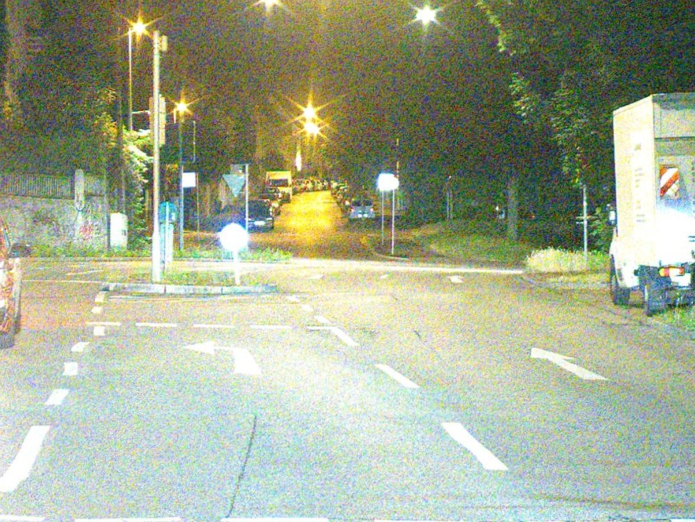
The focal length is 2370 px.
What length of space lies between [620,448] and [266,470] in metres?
2.83

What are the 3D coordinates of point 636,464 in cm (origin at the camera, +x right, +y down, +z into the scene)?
(177, 123, 1453)

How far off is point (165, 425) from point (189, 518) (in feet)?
15.8

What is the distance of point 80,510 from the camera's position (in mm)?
12035

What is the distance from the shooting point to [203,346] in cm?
2489

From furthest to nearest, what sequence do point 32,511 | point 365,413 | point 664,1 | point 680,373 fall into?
point 664,1
point 680,373
point 365,413
point 32,511

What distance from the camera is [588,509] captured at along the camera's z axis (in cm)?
1206

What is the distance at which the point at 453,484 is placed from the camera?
43.5 ft

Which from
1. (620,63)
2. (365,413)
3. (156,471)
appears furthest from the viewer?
(620,63)

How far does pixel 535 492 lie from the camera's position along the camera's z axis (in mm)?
12804

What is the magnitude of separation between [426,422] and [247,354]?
22.9 feet

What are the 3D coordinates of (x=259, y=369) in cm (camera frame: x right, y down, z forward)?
(-81, 99, 2188)

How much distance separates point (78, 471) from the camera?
44.8 feet

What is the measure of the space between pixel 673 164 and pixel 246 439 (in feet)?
56.1

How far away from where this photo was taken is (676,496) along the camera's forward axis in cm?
1277

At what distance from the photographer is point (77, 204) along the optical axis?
72083mm

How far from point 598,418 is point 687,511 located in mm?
5291

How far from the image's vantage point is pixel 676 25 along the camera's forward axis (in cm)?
4235

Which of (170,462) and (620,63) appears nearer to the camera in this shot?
(170,462)

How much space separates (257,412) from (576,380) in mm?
4792

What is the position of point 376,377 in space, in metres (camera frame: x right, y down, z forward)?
(0.26, 1.03, 21.21)

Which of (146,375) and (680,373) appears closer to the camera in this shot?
(146,375)
